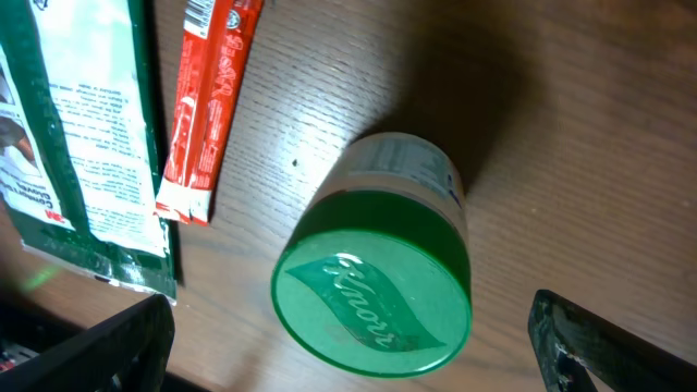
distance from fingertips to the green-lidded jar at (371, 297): 0.7 in
